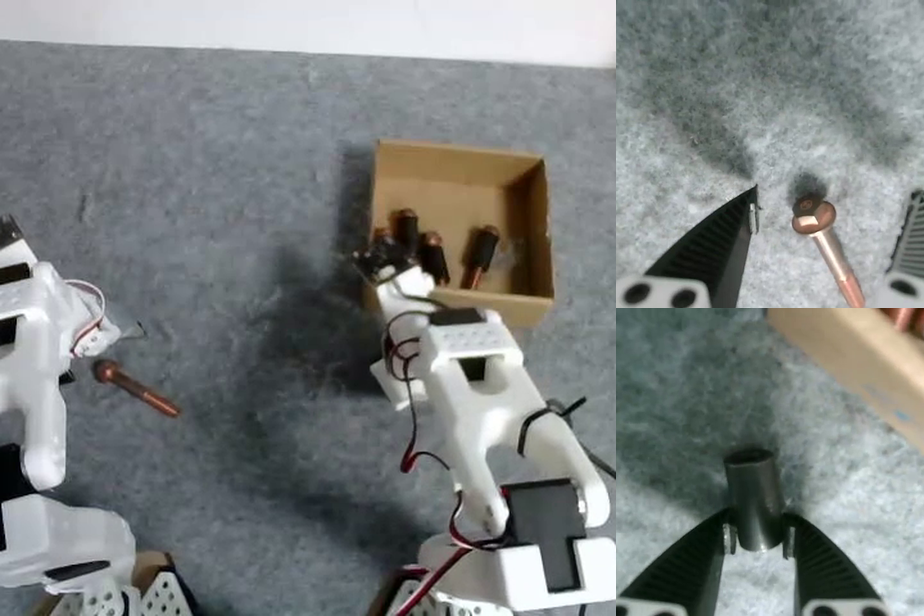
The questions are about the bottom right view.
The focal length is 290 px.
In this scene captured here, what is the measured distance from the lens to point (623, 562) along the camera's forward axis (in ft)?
0.39

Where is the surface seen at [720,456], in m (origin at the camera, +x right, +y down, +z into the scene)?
(-0.018, -0.002, 0.106)

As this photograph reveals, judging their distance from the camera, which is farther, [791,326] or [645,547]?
[645,547]

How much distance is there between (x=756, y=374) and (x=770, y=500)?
0.04 metres

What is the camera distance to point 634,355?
94 mm

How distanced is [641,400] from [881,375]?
0.252ft

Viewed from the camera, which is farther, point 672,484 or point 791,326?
point 672,484

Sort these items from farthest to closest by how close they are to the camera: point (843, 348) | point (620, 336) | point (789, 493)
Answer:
1. point (789, 493)
2. point (620, 336)
3. point (843, 348)

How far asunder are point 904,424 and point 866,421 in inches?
0.76

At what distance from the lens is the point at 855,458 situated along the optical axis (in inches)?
4.32

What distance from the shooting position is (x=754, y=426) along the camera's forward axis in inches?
4.08

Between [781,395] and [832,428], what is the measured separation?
2.2 centimetres

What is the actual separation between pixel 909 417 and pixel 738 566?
87mm

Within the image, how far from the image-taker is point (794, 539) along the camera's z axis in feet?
0.35

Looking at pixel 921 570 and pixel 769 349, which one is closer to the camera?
pixel 769 349

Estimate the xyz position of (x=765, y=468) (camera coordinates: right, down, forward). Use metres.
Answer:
(-0.002, 0.002, 0.096)

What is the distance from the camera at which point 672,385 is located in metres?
0.10

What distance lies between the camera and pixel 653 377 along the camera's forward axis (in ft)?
0.32

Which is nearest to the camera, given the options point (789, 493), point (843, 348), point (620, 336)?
point (843, 348)

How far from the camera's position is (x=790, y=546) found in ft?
0.35

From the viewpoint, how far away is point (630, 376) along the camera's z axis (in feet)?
0.32

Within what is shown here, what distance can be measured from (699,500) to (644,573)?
0.114 ft

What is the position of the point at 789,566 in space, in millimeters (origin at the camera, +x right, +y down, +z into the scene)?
(8, 44, 123)
